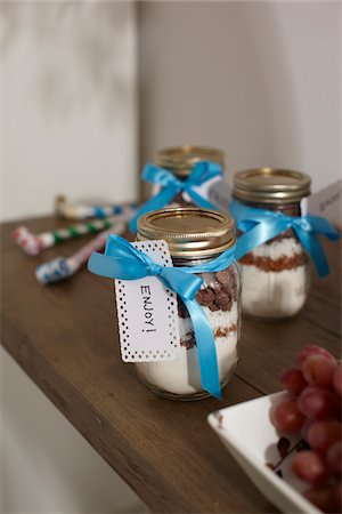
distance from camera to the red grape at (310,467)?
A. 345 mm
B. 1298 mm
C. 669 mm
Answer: C. 669 mm
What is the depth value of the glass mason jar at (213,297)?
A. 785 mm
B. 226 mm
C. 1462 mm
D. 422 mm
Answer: A. 785 mm
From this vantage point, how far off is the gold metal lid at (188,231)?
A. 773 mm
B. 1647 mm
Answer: A. 773 mm
